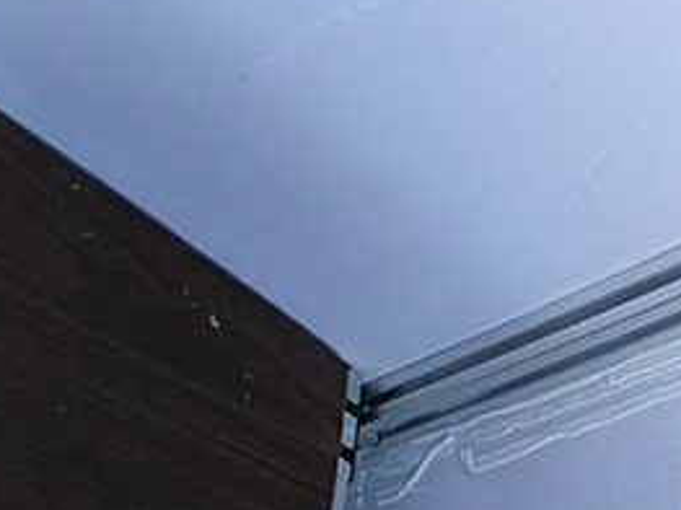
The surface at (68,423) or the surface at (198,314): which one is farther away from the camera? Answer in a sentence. In this photo, of the surface at (68,423) and the surface at (198,314), the more distant one is the surface at (198,314).
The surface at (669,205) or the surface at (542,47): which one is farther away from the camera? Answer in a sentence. In this photo, of the surface at (669,205) and the surface at (542,47), the more distant one is the surface at (669,205).
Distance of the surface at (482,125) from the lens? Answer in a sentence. The distance from the camera to the surface at (482,125) comes out to 37.9 cm.
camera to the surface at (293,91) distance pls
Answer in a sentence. The camera is separated from the surface at (293,91) by 37.2 cm.
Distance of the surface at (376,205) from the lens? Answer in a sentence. From the look of it, the surface at (376,205) is 41.5 cm from the camera.
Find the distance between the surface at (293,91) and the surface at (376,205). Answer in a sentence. The actual distance between the surface at (293,91) and the surface at (376,205) is close to 7.3 cm.
